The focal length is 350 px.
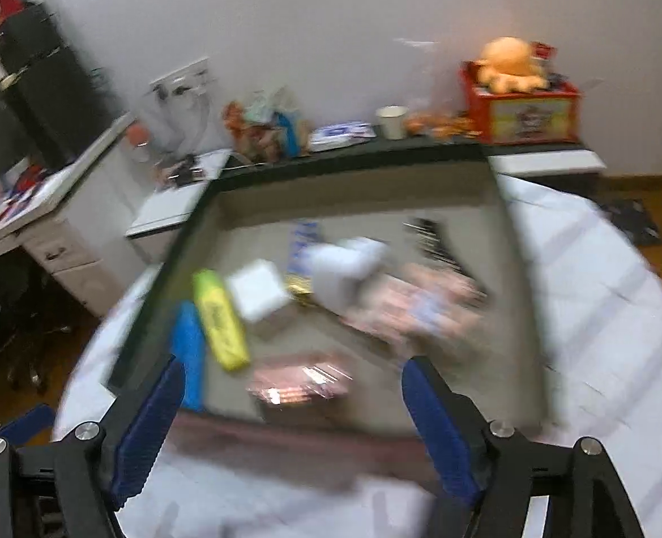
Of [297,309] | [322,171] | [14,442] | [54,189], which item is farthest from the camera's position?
[54,189]

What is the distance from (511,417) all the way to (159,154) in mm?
1243

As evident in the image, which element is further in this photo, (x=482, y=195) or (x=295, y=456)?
(x=482, y=195)

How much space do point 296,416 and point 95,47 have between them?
138.8 centimetres

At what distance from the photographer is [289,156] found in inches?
41.97

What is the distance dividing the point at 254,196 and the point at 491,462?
0.336m

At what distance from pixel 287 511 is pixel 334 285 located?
154 millimetres

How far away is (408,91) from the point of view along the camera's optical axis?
941 mm

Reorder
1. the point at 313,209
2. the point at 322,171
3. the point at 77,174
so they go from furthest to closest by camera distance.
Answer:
1. the point at 77,174
2. the point at 313,209
3. the point at 322,171

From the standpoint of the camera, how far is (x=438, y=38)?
0.851 metres

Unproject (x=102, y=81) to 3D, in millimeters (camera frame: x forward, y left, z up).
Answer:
(955, 828, 711)

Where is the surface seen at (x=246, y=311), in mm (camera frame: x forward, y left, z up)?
(261, 64, -32)

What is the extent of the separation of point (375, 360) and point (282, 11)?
3.384ft

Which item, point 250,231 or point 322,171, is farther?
point 250,231

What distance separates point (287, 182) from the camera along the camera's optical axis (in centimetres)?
34.0

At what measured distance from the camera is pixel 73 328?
56.59 inches

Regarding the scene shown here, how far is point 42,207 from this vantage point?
0.732 meters

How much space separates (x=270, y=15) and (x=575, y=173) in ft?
3.236

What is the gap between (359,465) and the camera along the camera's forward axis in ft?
0.622

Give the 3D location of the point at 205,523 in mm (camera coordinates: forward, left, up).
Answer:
(177, 78, -171)

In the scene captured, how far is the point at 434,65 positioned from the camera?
32.49 inches

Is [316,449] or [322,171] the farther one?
[322,171]

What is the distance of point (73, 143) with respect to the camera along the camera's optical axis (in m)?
0.839
